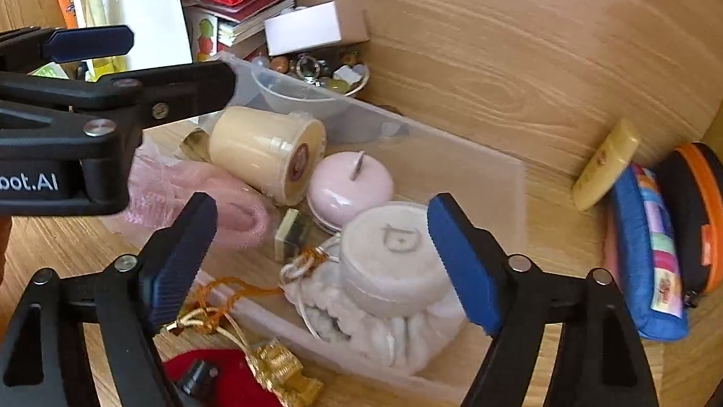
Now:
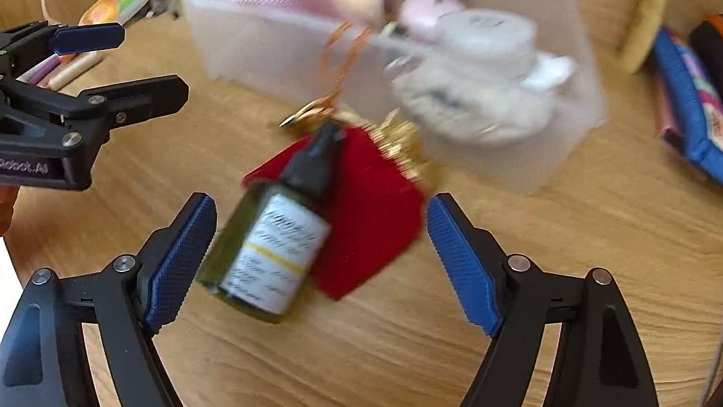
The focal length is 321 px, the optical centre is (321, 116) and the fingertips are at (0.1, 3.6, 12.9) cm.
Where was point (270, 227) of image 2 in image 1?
out of view
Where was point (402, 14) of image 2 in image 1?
[313, 183]
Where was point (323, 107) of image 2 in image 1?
[207, 321]
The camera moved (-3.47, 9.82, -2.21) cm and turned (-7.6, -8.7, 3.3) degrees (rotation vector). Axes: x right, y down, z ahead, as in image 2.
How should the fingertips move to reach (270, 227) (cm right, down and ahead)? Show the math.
In image 1: out of view, so can't triangulate
Estimated depth ≈ 11.2 cm
Right of the camera ≈ -1.9 cm
Down from the camera ≈ 4.1 cm
From the fingertips = (right, down, depth) − fingertips = (-1.9, 4.1, 11.2) − (0.1, 3.6, 12.9) = (-2.0, 0.5, -1.7) cm
Is that point where the fingertips would close? yes
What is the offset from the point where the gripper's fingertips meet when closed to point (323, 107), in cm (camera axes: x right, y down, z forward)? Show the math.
In image 1: (207, 321)
Lens distortion: too large to triangulate
Estimated depth ≈ 18.2 cm
Right of the camera = (x − centre x) × depth ÷ focal length = (323 − 321) × 18.2 ÷ 321 = 0.1 cm
Down from the camera = (y − centre y) × depth ÷ focal length = (107 − 116) × 18.2 ÷ 321 = -0.5 cm
From the fingertips = (right, down, depth) − fingertips = (0.1, -0.5, 18.2) − (0.1, 3.6, 12.9) = (0.0, -4.1, 5.3) cm
Is that point where the fingertips would close? no
